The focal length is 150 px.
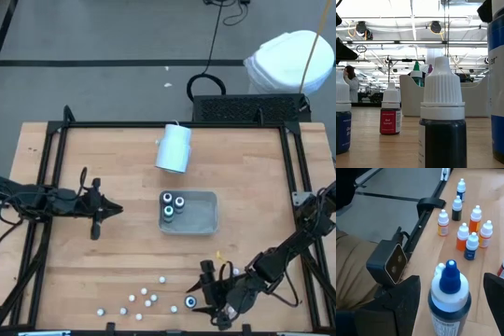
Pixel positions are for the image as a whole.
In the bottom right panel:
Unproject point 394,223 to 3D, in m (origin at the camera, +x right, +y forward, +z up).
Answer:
(-0.262, 1.608, 0.297)

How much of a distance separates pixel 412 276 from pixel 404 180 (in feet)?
7.915

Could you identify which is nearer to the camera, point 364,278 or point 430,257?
point 430,257

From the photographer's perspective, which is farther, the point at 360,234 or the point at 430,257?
the point at 360,234

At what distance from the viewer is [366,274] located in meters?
0.538

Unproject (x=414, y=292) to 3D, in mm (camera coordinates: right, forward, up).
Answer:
(-3, 87, -23)

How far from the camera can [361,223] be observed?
1.661 metres

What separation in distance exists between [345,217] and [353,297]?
58.12 inches

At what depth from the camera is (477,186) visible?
1.232ft

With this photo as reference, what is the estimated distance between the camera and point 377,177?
7.909 ft

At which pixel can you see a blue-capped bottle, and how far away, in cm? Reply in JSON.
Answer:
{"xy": [449, 296], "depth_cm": 9.9}

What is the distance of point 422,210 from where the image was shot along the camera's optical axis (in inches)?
13.54

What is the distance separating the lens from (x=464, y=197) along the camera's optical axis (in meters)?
0.332

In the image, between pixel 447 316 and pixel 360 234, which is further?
pixel 360 234

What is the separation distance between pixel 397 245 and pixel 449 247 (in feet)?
0.312

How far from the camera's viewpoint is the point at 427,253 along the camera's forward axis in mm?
249

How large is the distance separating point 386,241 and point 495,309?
155mm

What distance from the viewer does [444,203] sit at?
1.088ft
